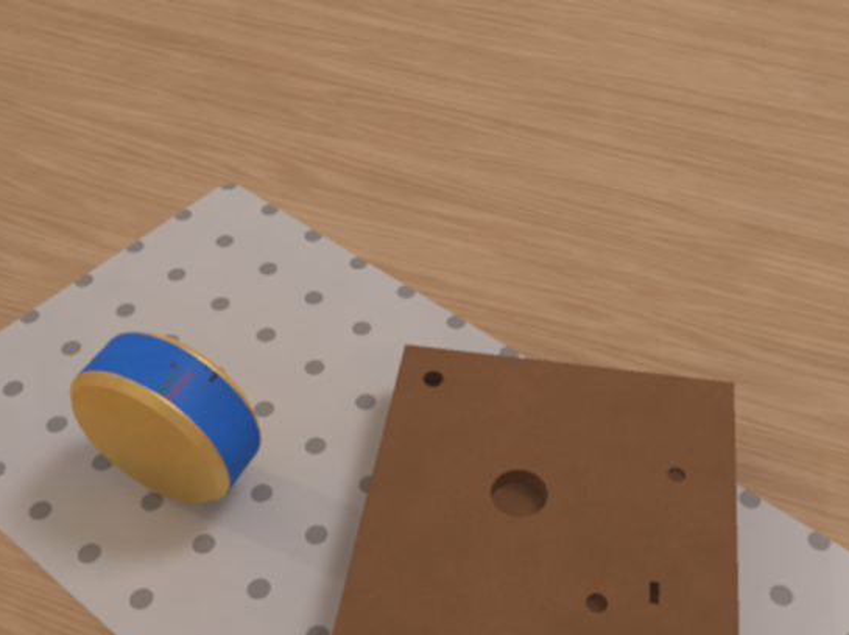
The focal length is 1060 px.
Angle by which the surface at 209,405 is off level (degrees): 47
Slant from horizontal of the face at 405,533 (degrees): 0
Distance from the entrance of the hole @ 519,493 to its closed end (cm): 1
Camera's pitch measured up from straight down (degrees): 44
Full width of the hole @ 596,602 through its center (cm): 1
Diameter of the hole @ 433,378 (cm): 1
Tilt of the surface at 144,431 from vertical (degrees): 0
